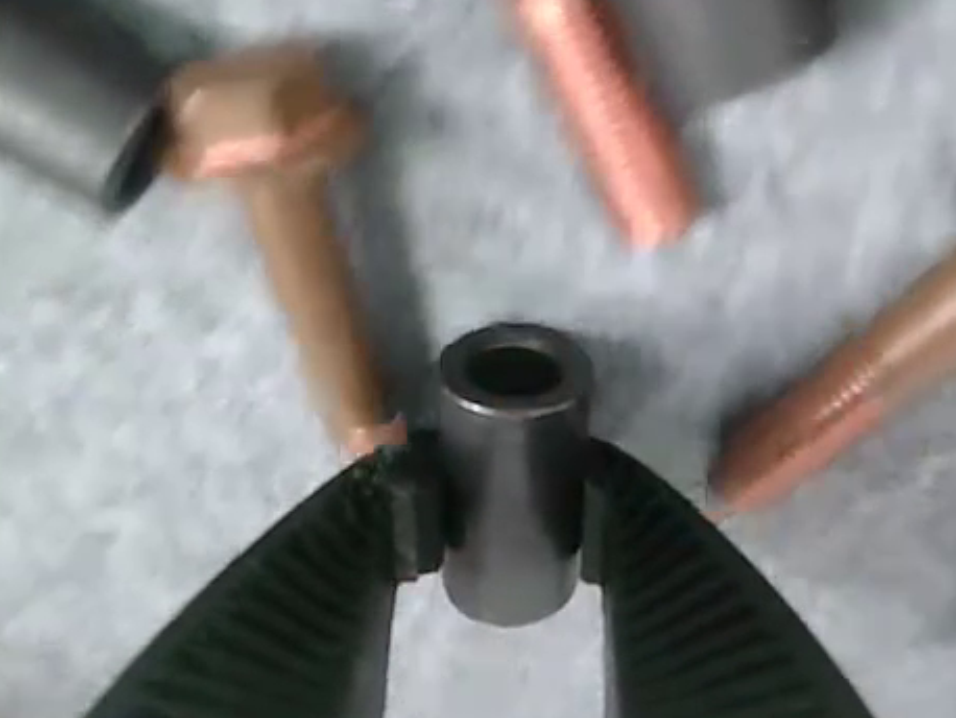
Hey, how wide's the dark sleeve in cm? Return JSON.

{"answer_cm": 1.6}

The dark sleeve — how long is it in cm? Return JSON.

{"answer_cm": 4.0}

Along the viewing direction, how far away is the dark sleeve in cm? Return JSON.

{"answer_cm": 10.0}

